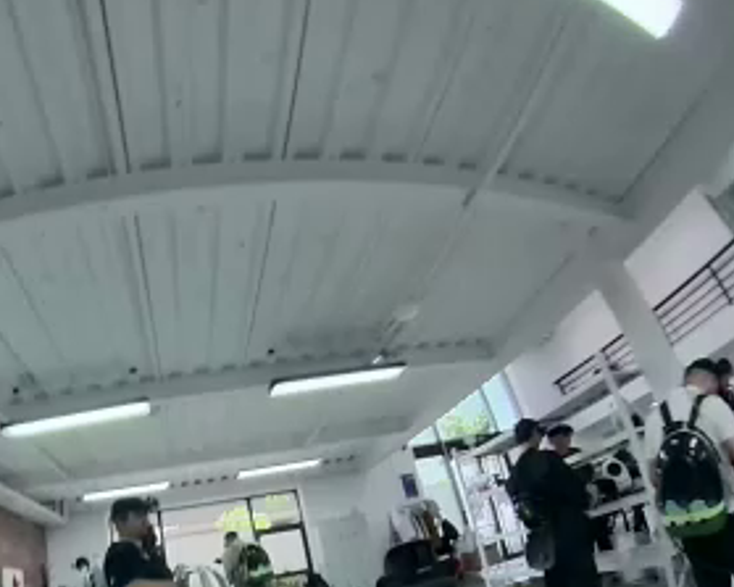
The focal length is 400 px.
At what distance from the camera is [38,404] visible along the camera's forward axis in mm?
2246

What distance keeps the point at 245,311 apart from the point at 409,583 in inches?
76.32

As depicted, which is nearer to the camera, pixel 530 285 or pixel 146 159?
pixel 146 159

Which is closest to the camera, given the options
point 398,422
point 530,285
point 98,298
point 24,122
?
point 24,122

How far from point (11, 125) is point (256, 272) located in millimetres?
1542

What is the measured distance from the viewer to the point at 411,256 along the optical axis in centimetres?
295.0

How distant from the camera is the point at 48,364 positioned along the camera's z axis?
85.05 inches

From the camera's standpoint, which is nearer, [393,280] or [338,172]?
[338,172]

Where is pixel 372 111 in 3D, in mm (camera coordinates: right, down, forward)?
(64, -843, 2046)

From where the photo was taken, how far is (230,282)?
8.044 ft

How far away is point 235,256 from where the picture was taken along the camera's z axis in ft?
7.628

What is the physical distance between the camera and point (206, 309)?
2.528 meters

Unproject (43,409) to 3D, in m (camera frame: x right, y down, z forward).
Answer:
(-2.357, 0.722, 2.242)

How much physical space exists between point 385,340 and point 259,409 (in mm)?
1341

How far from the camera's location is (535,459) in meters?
2.633

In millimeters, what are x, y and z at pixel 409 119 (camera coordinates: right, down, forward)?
(237, -839, 2161)

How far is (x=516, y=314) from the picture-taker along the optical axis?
4.166 meters

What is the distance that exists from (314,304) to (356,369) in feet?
2.087

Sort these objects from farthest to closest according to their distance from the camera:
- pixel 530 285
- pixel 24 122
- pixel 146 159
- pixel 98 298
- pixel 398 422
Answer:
pixel 398 422 > pixel 530 285 > pixel 98 298 > pixel 146 159 > pixel 24 122

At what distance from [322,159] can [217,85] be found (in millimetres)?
622

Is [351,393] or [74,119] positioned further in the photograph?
[351,393]

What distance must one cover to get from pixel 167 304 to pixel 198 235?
54.5 cm

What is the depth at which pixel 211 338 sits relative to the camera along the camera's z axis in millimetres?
2755
